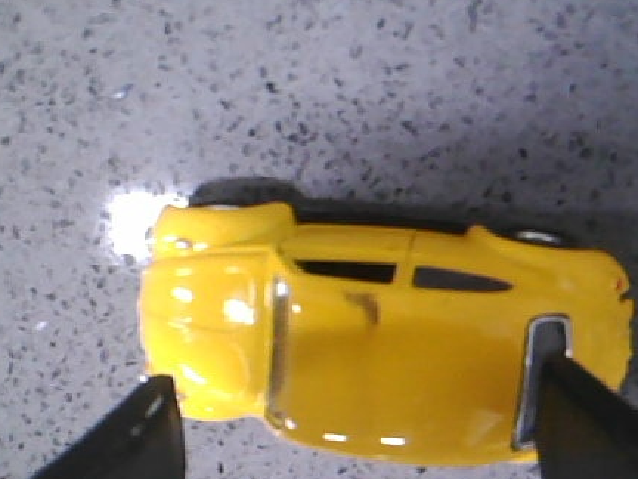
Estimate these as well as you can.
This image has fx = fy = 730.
The up/down offset of the yellow beetle from the tool axis, in the end effector's frame, is 0.003 m up.
Only counting the approach direction, the yellow beetle is forward of the fingertip plane by 0.019 m.
